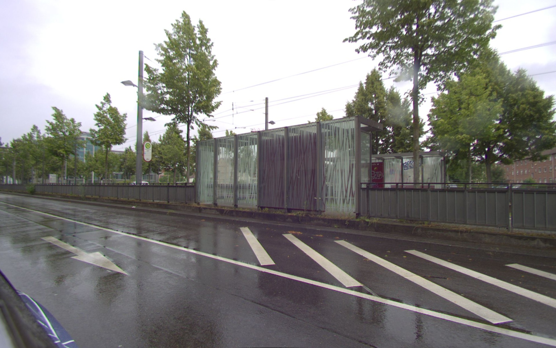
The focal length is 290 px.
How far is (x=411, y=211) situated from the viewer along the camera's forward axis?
6.72 metres

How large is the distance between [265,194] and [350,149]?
3.43 metres

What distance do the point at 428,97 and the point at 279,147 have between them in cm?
452

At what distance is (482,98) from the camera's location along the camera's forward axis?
1549 centimetres

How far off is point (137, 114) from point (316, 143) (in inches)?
491

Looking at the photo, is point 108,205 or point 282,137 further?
point 108,205

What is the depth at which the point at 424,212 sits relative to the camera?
655 cm

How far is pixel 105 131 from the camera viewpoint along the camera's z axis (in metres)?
18.5

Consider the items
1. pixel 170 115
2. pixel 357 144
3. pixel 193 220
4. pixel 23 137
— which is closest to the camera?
pixel 357 144

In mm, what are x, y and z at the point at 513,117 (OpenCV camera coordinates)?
(18324, -4113, 22036)

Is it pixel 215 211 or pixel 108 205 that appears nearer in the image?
pixel 215 211

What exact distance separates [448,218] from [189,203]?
32.1 ft

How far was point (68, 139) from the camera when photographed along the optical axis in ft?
85.8

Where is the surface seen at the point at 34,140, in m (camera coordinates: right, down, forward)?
(-27.32, -3.63, 33.03)

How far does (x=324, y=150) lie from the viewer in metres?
8.40

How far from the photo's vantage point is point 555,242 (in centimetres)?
504

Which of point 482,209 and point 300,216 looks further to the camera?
point 300,216

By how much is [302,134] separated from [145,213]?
26.3 feet

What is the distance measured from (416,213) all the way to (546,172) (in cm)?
9693

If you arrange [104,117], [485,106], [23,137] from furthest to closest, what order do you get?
[23,137], [104,117], [485,106]

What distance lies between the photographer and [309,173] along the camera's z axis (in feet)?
28.5

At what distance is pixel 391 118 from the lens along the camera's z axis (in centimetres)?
3269

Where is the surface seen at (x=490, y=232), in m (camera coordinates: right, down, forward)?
(4.26, 1.14, 5.68)
